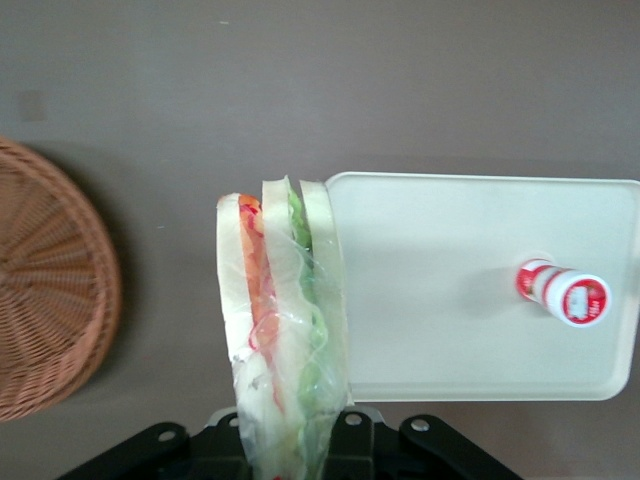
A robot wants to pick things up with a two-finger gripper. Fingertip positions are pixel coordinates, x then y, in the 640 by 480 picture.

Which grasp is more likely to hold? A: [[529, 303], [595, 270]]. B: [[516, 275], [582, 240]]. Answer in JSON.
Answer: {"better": "A", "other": "slips"}

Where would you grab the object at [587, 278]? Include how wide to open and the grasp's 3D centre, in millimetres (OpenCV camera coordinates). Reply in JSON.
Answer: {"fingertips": [[547, 325], [580, 260]], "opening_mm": 73, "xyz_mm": [245, 48, 392]}

